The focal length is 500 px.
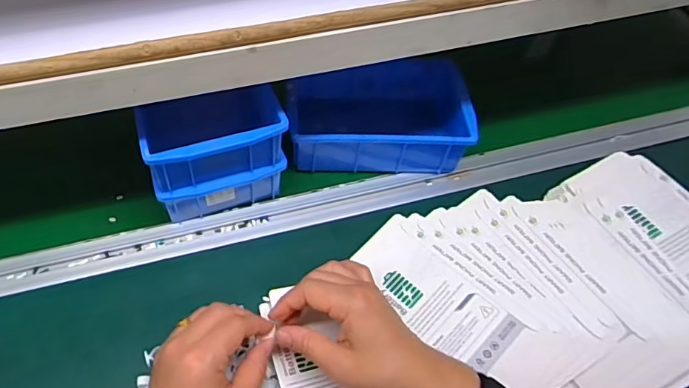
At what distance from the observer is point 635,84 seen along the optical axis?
854 millimetres

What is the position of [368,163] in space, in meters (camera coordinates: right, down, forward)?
(0.023, -0.035, 0.566)

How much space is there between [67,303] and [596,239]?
499 mm

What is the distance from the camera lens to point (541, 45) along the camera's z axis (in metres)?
1.01

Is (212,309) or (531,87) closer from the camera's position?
(212,309)

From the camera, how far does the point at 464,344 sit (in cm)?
46.7

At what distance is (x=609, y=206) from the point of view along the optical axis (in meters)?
0.52

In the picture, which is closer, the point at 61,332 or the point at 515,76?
the point at 61,332

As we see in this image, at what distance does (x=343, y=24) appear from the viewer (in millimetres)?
382

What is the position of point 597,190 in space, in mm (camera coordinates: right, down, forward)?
(245, -5, 533)

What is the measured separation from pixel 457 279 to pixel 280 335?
18.5 cm

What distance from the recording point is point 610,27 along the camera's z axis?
0.86 meters

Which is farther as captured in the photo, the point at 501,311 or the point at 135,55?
the point at 501,311

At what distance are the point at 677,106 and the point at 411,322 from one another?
1.837ft

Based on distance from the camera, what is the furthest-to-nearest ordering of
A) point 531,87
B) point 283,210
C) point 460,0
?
point 531,87 → point 283,210 → point 460,0

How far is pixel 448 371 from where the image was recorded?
0.38m

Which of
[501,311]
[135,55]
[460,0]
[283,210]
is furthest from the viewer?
[283,210]

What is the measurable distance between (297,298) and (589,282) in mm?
267

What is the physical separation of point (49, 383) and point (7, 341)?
2.26 inches

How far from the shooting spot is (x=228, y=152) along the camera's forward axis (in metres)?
0.44

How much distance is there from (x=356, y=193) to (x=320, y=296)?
0.638 feet

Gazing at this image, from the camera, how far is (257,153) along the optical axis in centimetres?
46.4

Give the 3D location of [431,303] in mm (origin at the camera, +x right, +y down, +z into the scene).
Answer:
(77, 100, 484)
